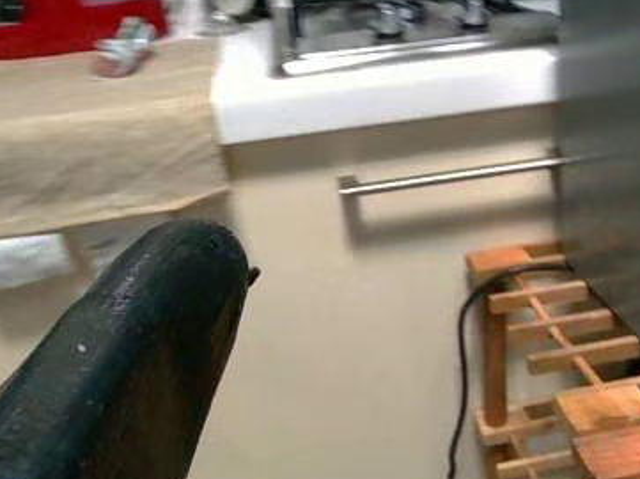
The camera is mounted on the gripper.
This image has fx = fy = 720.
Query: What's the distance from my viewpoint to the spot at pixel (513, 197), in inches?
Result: 23.4 in.
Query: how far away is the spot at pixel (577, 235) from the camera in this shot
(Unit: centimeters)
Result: 54.7 cm.
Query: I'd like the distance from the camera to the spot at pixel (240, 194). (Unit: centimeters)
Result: 58.1 cm.
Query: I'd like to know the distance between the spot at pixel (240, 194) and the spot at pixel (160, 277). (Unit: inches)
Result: 19.8 in.
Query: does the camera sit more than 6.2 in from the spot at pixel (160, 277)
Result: No.
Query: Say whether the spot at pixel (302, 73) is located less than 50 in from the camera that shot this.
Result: Yes.
